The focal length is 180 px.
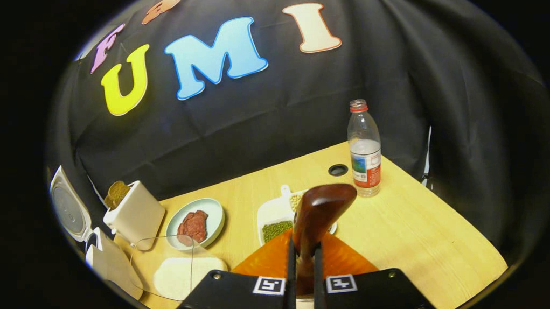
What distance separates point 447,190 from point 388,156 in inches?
12.75

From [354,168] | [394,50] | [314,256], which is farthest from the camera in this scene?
[394,50]

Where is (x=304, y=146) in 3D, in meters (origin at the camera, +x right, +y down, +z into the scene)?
(0.125, -0.038, 0.724)

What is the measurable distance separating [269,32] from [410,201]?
0.78 metres

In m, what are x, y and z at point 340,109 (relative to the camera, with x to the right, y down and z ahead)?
(0.263, -0.216, 0.654)

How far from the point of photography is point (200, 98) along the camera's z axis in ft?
2.04

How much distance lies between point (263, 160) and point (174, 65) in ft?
2.06

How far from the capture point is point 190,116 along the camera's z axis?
0.65 m

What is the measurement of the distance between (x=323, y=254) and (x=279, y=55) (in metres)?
0.70

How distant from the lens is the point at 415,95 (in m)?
0.45

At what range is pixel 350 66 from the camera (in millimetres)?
567

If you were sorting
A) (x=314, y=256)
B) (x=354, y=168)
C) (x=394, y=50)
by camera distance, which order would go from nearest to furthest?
(x=314, y=256) → (x=354, y=168) → (x=394, y=50)

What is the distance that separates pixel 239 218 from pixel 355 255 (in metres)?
0.38

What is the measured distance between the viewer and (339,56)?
555 millimetres

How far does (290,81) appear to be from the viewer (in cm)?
61.3

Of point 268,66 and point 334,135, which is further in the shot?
point 334,135

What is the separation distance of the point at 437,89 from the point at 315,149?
57.8cm

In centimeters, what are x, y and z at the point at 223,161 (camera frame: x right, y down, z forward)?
(-22.8, 3.2, 73.4)

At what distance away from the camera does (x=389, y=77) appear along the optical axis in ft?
1.64

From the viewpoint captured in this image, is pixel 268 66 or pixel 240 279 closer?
pixel 240 279

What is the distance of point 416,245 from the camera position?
0.17 meters

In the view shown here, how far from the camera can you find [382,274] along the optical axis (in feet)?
0.17
